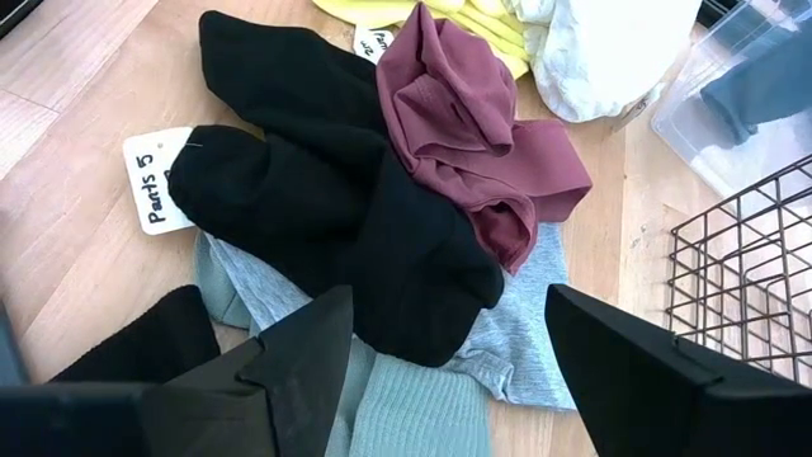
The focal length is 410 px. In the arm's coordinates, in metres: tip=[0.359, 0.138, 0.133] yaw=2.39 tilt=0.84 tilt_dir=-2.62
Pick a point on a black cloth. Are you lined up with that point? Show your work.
Black cloth: pixel (306, 196)
Going straight down, the gripper lands at: (364, 352)
Gap right in the image ≈ -0.036 m
Gap up in the image ≈ 0.055 m
Image right, in the arm's axes = (cos(yaw), sin(yaw)) = (cos(2.39), sin(2.39)) = (-0.731, 0.683)
Image up, in the arm's axes = (-sin(yaw), cos(yaw)) = (-0.683, -0.731)
Move = gap right · image right + gap up · image up = -0.036 · (-0.731, 0.683) + 0.055 · (-0.683, -0.731) = (-0.011, -0.065) m
Target = tip + move = (0.359, 0.138) + (-0.011, -0.065) = (0.348, 0.073) m
Distance to move = √((-0.011)² + (-0.065)²) = 0.066 m
Lined up (within 0.02 m)? 0.066 ≥ 0.02, so no
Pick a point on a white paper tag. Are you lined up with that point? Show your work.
White paper tag: pixel (154, 147)
Going straight down, the gripper lands at: (364, 352)
Gap right in the image ≈ -0.111 m
Gap up in the image ≈ 0.093 m
Image right, in the arm's axes = (cos(yaw), sin(yaw)) = (cos(2.39), sin(2.39)) = (-0.731, 0.683)
Image up, in the arm's axes = (-sin(yaw), cos(yaw)) = (-0.683, -0.731)
Move = gap right · image right + gap up · image up = -0.111 · (-0.731, 0.683) + 0.093 · (-0.683, -0.731) = (0.018, -0.144) m
Target = tip + move = (0.359, 0.138) + (0.018, -0.144) = (0.377, -0.006) m
Distance to move = √(0.018² + (-0.144)²) = 0.145 m
Lined up (within 0.02 m)? 0.145 ≥ 0.02, so no
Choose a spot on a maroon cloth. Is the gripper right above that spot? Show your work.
Maroon cloth: pixel (472, 151)
Going straight down, the gripper lands at: (364, 352)
Gap right in the image ≈ 0.048 m
Gap up in the image ≈ 0.104 m
Image right, in the arm's axes = (cos(yaw), sin(yaw)) = (cos(2.39), sin(2.39)) = (-0.731, 0.683)
Image up, in the arm's axes = (-sin(yaw), cos(yaw)) = (-0.683, -0.731)
Move = gap right · image right + gap up · image up = 0.048 · (-0.731, 0.683) + 0.104 · (-0.683, -0.731) = (-0.106, -0.043) m
Target = tip + move = (0.359, 0.138) + (-0.106, -0.043) = (0.253, 0.095) m
Distance to move = √((-0.106)² + (-0.043)²) = 0.114 m
Lined up (within 0.02 m)? 0.114 ≥ 0.02, so no
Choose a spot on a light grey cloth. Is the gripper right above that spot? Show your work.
Light grey cloth: pixel (505, 356)
Going straight down, the gripper lands at: (364, 352)
Gap right in the image ≈ 0.093 m
Gap up in the image ≈ 0.006 m
Image right, in the arm's axes = (cos(yaw), sin(yaw)) = (cos(2.39), sin(2.39)) = (-0.731, 0.683)
Image up, in the arm's axes = (-sin(yaw), cos(yaw)) = (-0.683, -0.731)
Move = gap right · image right + gap up · image up = 0.093 · (-0.731, 0.683) + 0.006 · (-0.683, -0.731) = (-0.072, 0.059) m
Target = tip + move = (0.359, 0.138) + (-0.072, 0.059) = (0.287, 0.197) m
Distance to move = √((-0.072)² + 0.059²) = 0.093 m
Lined up (within 0.02 m)? 0.093 ≥ 0.02, so no
